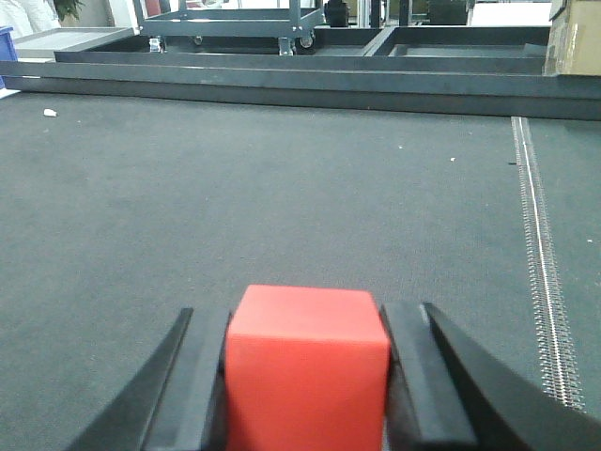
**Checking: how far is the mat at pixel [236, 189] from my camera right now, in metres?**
0.720 m

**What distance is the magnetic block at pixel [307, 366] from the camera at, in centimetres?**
9.4 cm

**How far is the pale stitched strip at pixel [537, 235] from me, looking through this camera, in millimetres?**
571 mm

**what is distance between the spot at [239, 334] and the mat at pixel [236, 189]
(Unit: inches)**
25.0 in

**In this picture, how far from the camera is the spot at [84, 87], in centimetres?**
119.5 cm

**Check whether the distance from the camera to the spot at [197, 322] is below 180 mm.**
yes

